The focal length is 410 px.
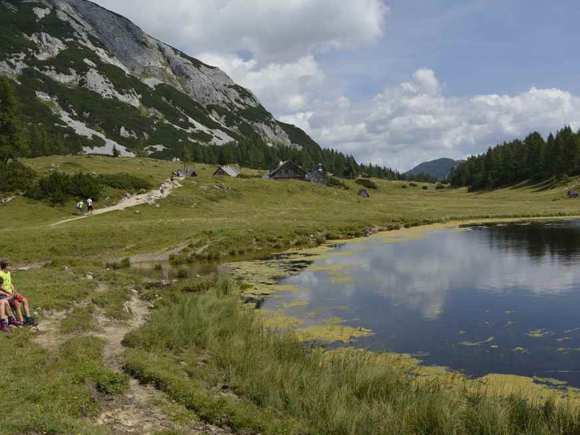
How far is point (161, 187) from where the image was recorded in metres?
64.3

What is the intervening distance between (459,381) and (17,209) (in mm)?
53988

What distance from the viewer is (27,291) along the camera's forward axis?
19703 millimetres

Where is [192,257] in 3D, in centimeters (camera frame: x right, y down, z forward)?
(-856, 349, 3629)

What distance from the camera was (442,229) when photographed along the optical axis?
192 ft

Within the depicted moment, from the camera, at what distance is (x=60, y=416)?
9.24 metres

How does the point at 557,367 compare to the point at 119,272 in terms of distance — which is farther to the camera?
the point at 119,272

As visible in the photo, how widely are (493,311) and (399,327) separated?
5465 mm

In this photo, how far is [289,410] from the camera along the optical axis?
1021 centimetres

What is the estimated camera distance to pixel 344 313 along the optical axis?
1969 cm

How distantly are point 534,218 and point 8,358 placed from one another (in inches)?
2977

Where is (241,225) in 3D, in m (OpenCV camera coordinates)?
(-5.81, 0.94, 49.73)

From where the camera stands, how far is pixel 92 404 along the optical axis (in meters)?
10.1

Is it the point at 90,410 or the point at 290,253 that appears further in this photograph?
the point at 290,253

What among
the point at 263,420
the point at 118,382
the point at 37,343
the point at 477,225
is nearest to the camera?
the point at 263,420

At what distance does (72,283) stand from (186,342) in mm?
10910

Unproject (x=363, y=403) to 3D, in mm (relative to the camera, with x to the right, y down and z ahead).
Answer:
(1811, 4579, 10090)

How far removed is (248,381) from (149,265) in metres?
24.4

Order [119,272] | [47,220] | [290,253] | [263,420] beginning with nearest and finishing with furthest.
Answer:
1. [263,420]
2. [119,272]
3. [290,253]
4. [47,220]

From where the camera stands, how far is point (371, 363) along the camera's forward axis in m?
12.5

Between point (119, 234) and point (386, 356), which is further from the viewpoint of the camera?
point (119, 234)

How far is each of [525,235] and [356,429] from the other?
46.4m

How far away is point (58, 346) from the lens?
13700 millimetres
